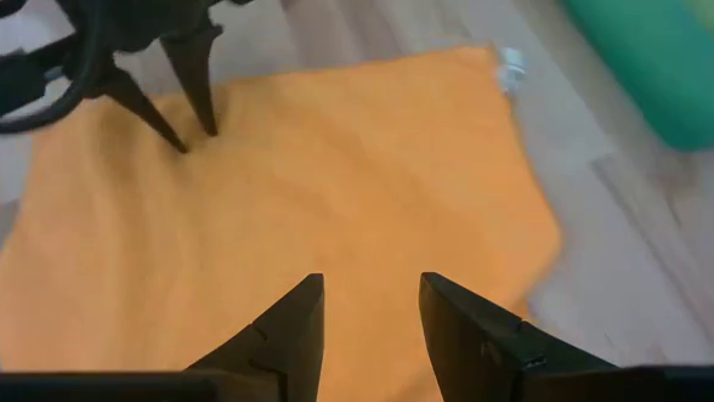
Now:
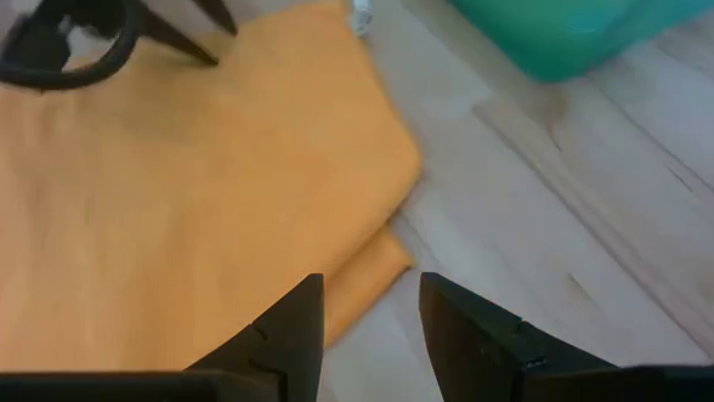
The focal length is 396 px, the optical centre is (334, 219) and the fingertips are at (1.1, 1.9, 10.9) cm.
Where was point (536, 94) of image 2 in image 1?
[663, 159]
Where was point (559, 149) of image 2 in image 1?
[677, 222]
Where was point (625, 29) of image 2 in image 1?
out of view
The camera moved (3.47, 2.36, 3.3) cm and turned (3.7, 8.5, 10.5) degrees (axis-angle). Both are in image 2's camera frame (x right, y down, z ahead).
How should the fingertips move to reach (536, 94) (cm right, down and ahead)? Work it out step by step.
Match in image 1: (663, 159)
Lens distortion: small
With the camera's turn undone = (663, 159) rotated by (-3.7, -8.5, -10.5) degrees = (559, 142)
Parallax in y = 142 - 94 = 48 px
Pixels from centre = 142 - 219 = -77 px
Depth = (focal length × move down - pixels from centre × move ahead) / parallax = (396 × 2.36 - (-77) × 3.3) / 48 = (934.56 - (-254.1)) / 48 = 1188.66 / 48 = 24.8 cm
Right of the camera ≈ 12.8 cm
Down from the camera ≈ -8.0 cm
Offset = (right, down, depth) - fingertips = (12.8, -8.0, 24.8) - (1.1, 1.9, 10.9) = (11.7, -9.9, 13.9) cm
Between the fingers? no
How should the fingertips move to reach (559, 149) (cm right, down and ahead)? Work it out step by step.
Match in image 1: (677, 222)
Lens distortion: small
With the camera's turn undone = (677, 222) rotated by (-3.7, -8.5, -10.5) degrees = (583, 195)
Parallax in y = 195 - 149 = 46 px
Pixels from centre = 195 - 219 = -24 px
Depth = (focal length × move down - pixels from centre × move ahead) / parallax = (396 × 2.36 - (-24) × 3.3) / 46 = (934.56 - (-79.2)) / 46 = 1013.76 / 46 = 22.0 cm
Right of the camera = (x - centre x) × depth / focal length = (559 - 334) × 22.0 / 396 = 12.5 cm
Down from the camera = (y - centre y) × depth / focal length = (149 - 219) × 22.0 / 396 = -3.9 cm
Offset = (right, down, depth) - fingertips = (12.5, -3.9, 22.0) - (1.1, 1.9, 10.9) = (11.4, -5.8, 11.1) cm
Between the fingers? no
